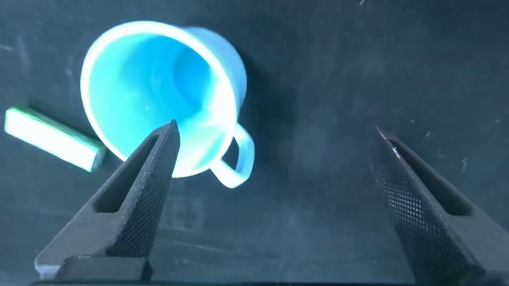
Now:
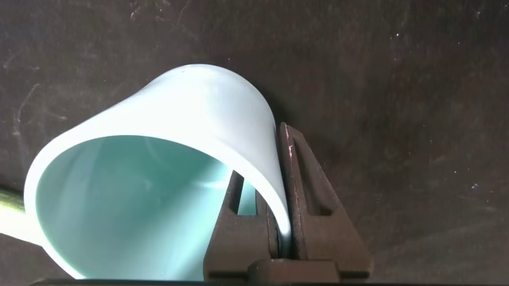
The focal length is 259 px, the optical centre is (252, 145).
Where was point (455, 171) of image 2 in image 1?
[408, 120]
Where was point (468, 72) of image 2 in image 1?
[413, 35]
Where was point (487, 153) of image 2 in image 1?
[432, 104]
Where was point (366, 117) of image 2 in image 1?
[335, 68]
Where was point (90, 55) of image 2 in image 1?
[132, 10]
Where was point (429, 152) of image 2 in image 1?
[387, 102]
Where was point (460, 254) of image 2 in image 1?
hidden
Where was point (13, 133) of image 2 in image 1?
[66, 71]
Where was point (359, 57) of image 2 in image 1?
[329, 19]
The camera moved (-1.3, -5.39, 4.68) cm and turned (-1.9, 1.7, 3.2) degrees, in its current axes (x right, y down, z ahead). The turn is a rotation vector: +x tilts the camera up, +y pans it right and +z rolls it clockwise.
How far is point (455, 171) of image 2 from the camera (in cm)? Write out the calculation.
Same point in image 1: (408, 120)
Lens distortion: small
Corrected for the turn = (408, 120) rotated by (1.9, -1.7, -3.2) degrees = (397, 103)
Shift in y = 103 − 171 = -68 px
Pixels from centre = 103 − 145 = -42 px
Depth = (focal length × move down − pixels from centre × move ahead) / shift = (259 × (-5.39) − (-42) × 4.68) / (-68) = (-1396.01 − (-196.56)) / (-68) = -1199.45 / (-68) = 17.6 cm
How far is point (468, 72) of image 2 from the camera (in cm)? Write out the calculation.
Same point in image 1: (413, 35)
Lens distortion: small
Corrected for the turn = (413, 35) rotated by (1.9, -1.7, -3.2) degrees = (398, 18)
Shift in x = 398 − 468 = -70 px
Pixels from centre = 398 − 252 = 146 px
Depth = (focal length × move right − pixels from centre × move ahead) / shift = (259 × (-1.3) − 146 × 4.68) / (-70) = (-336.7 − 683.28) / (-70) = -1019.98 / (-70) = 14.6 cm
